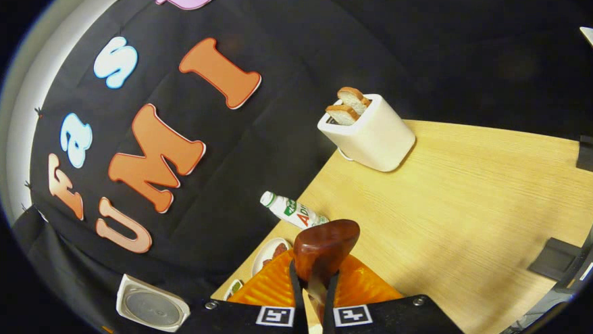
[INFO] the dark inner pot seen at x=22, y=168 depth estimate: not found
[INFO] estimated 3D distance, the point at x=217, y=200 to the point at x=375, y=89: 806 mm
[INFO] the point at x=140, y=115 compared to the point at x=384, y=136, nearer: the point at x=384, y=136
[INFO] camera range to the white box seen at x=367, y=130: 386 mm
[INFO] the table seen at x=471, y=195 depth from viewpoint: 255 mm
